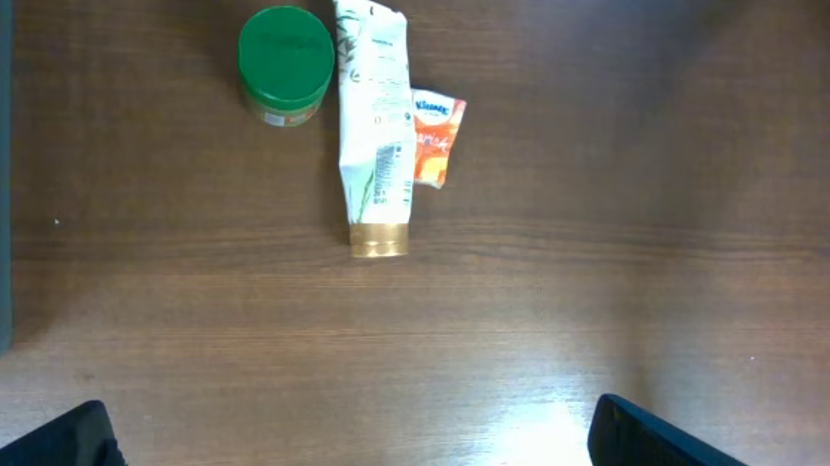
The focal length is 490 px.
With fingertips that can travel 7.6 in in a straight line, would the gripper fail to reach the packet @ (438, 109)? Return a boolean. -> True
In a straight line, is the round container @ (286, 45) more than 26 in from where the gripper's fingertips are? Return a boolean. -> False
